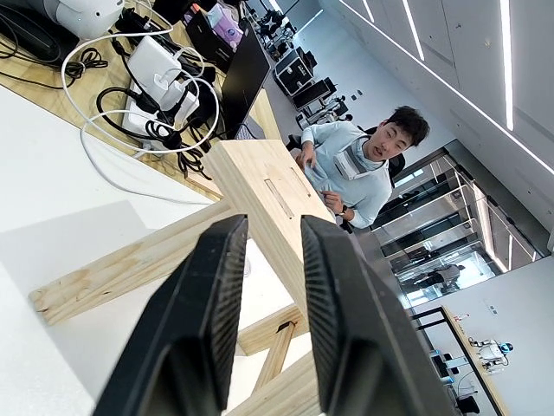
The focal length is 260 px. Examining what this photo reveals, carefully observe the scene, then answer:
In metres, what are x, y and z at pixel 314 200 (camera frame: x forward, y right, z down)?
(0.251, 0.038, -0.014)

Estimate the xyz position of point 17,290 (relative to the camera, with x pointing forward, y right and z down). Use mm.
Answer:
(234, -232, 68)

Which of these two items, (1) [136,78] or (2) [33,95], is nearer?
(2) [33,95]

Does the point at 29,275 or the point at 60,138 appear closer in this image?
the point at 29,275

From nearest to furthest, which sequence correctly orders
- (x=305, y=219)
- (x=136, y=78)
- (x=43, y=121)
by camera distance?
1. (x=305, y=219)
2. (x=43, y=121)
3. (x=136, y=78)

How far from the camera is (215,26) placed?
0.97m

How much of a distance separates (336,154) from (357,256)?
4.678 ft

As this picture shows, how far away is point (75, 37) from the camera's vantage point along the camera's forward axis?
433mm

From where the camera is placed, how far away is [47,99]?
0.37m

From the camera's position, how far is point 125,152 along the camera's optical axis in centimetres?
43.5

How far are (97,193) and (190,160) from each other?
0.25 metres

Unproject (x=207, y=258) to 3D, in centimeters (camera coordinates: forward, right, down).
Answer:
(6.7, -1.8, 1.1)

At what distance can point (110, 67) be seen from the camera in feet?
1.70

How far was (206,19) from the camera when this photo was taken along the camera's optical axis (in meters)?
0.99

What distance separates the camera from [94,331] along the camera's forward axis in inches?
10.38

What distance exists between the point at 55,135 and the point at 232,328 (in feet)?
1.37

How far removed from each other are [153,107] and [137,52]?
96 millimetres

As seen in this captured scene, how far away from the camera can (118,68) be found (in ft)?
1.75

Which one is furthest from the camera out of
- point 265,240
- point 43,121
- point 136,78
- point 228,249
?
point 136,78

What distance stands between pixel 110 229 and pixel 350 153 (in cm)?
125.9

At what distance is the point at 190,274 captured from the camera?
64 millimetres

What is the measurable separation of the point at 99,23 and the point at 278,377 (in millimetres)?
566

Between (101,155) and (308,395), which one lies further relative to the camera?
(101,155)
